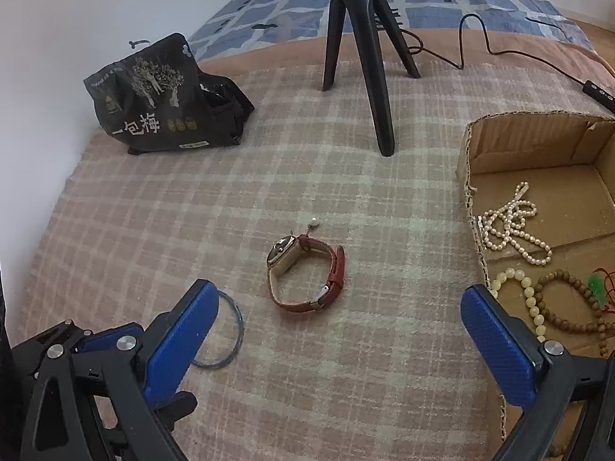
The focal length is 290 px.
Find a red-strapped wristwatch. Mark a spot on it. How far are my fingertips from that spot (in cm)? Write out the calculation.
Where the fingertips would meet: at (339, 277), depth ≈ 12.9 cm
Red-strapped wristwatch: at (291, 247), depth ≈ 22.1 cm
Forward = object depth - fingertip depth = 22.1 - 12.9 = 9.2 cm
Right of the fingertips ≈ -3.6 cm
Down from the fingertips ≈ 0.2 cm
Total distance = √(forward² + right² + down²) = √(9.2² + (-3.6)² + 0.2²) = 9.9 cm
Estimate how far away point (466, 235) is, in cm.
21.2
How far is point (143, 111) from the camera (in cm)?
31.2
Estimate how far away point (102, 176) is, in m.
0.372
